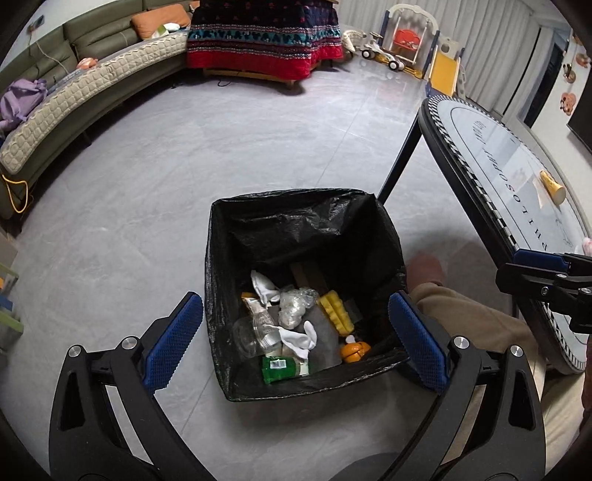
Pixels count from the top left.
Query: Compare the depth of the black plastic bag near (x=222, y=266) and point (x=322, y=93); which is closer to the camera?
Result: The black plastic bag near (x=222, y=266)
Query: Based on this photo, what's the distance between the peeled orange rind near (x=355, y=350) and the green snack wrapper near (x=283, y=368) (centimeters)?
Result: 15.8 centimeters
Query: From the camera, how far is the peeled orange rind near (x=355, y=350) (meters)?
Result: 0.426 meters
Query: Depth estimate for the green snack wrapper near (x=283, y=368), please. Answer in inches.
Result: 14.6 inches
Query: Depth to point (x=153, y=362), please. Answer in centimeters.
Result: 5.7 centimeters
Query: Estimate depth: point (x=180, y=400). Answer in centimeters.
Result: 36.9 centimeters
